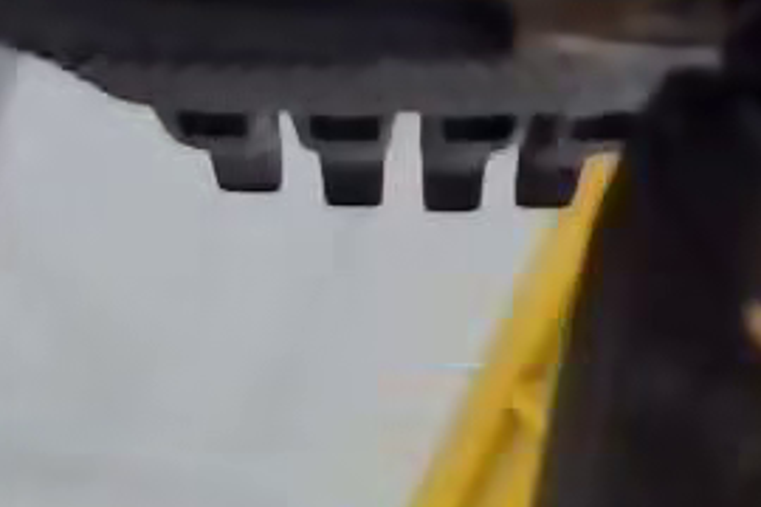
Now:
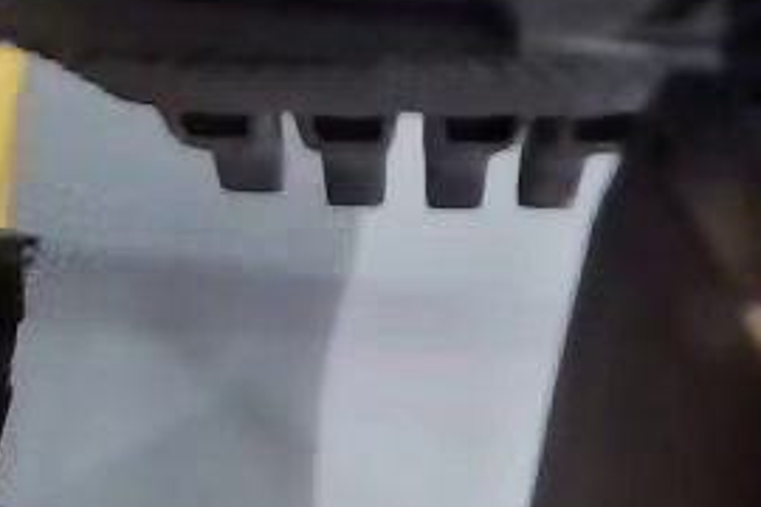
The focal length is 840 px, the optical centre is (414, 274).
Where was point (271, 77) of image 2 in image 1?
on the gripper
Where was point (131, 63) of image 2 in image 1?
on the gripper
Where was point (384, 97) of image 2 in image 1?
on the gripper
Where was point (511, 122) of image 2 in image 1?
on the gripper
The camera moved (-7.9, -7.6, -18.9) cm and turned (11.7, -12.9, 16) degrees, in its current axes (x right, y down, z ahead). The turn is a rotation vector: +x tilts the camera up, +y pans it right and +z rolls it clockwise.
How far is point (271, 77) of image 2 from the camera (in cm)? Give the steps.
Same point in image 1: it moves with the camera, so can't triangulate
Depth by eye ≈ 7.0 cm
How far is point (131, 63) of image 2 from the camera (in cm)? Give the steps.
Same point in image 1: it moves with the camera, so can't triangulate
Depth by eye ≈ 6.8 cm
